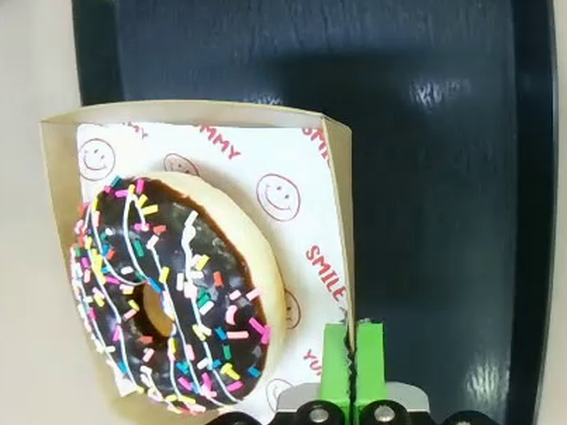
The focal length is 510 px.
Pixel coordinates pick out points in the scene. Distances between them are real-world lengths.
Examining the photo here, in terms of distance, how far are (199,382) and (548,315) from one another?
0.20 metres

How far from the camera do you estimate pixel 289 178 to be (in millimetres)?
148

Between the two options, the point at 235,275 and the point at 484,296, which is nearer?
the point at 235,275

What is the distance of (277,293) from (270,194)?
29mm

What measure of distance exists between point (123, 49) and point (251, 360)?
253 millimetres

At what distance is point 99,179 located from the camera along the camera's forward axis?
17.6 cm

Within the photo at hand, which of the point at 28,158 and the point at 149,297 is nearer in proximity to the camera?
the point at 149,297

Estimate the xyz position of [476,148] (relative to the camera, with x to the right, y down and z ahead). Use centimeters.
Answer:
(10.7, -3.6, 27.1)

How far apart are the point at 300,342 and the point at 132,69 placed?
240 mm

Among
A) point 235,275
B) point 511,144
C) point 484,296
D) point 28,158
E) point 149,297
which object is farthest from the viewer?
point 28,158

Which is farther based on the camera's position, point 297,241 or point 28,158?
point 28,158

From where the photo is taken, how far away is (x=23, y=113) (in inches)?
14.81

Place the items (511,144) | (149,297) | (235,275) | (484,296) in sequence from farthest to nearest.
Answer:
1. (484,296)
2. (511,144)
3. (149,297)
4. (235,275)

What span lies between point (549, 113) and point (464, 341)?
156mm

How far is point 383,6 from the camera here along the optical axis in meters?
0.27

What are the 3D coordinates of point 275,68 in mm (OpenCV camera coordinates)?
(-6, -85, 296)

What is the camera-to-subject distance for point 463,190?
0.28 metres

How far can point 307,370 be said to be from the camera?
166 mm

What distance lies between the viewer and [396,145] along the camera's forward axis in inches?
11.26

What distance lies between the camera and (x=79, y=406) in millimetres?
466

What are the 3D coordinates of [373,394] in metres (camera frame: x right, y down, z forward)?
(0.021, 0.044, 0.116)

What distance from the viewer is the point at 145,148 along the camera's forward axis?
0.536ft

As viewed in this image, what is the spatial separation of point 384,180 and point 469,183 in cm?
4.9
